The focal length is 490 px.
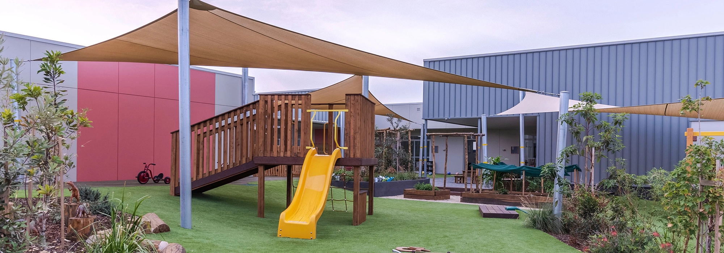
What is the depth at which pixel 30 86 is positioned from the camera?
436 centimetres

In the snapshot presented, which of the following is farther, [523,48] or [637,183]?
[523,48]

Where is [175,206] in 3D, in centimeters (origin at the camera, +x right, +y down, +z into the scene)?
(-292, 125, 772)

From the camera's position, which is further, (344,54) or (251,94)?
(251,94)

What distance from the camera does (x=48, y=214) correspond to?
207 inches

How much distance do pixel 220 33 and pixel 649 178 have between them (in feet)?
32.8

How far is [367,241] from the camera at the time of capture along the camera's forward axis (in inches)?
250

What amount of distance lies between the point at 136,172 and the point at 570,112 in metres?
11.2

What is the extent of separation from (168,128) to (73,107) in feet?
8.50

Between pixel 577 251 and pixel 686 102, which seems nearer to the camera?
pixel 686 102

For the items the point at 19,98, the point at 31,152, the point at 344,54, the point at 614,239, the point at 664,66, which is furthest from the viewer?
the point at 664,66

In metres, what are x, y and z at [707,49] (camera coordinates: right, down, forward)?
(9.15, -2.04, 13.07)

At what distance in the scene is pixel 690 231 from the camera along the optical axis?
173 inches

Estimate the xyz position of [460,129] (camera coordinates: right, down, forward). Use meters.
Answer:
(5.29, 0.16, 26.45)

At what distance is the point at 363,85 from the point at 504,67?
533 centimetres

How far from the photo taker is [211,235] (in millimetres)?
5980

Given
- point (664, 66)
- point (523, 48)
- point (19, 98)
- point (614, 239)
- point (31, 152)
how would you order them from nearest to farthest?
1. point (31, 152)
2. point (19, 98)
3. point (614, 239)
4. point (664, 66)
5. point (523, 48)

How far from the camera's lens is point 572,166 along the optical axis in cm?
1115

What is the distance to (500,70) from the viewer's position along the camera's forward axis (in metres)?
16.8

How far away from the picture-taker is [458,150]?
88.1 ft

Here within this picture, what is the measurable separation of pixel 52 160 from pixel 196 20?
2.56 m

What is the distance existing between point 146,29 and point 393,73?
396cm

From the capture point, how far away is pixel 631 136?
13.9 metres
